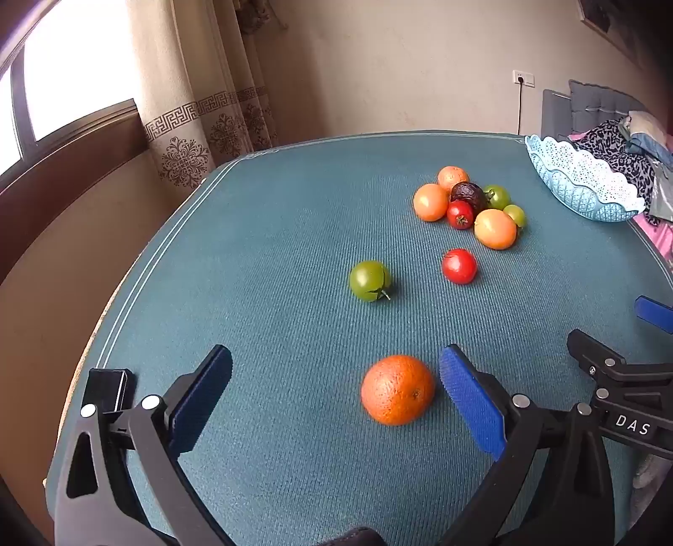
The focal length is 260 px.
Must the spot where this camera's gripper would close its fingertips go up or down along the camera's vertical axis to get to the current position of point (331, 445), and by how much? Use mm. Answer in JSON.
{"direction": "down", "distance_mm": 61}

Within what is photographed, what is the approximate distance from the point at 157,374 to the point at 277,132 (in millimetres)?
1480

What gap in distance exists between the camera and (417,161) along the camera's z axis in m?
0.364

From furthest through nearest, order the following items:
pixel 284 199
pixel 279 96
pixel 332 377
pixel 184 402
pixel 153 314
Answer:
pixel 279 96 → pixel 284 199 → pixel 153 314 → pixel 332 377 → pixel 184 402

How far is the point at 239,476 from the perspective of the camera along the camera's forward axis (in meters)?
0.112

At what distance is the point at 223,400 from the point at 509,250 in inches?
10.51

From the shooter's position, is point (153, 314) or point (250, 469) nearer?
point (250, 469)

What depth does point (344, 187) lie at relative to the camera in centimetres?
32.4

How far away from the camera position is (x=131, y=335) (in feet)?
0.651

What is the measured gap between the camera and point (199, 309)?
210 mm

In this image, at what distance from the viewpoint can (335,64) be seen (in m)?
1.028

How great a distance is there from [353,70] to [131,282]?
1408mm

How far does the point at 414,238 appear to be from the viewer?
0.234 metres

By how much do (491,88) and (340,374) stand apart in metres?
1.716

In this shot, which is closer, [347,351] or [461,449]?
[461,449]

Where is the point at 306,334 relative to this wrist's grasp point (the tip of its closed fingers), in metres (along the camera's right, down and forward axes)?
(-0.018, 0.007, 0.048)

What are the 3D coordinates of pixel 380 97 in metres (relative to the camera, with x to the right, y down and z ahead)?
(0.254, -0.977, 1.155)

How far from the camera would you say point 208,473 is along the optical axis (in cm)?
11.2

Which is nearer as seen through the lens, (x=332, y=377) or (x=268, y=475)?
(x=268, y=475)

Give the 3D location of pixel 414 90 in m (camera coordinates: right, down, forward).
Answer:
(0.447, -1.022, 1.103)

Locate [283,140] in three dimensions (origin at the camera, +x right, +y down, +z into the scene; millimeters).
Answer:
(-292, -796, 1350)

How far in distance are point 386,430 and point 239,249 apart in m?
0.221

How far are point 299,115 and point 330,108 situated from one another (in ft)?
0.581

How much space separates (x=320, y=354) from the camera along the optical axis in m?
0.166

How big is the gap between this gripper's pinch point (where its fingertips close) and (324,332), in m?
0.048

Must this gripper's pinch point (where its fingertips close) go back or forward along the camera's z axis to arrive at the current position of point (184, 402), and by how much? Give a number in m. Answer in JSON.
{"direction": "back", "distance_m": 0.063}

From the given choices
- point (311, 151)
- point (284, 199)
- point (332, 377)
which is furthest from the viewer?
point (311, 151)
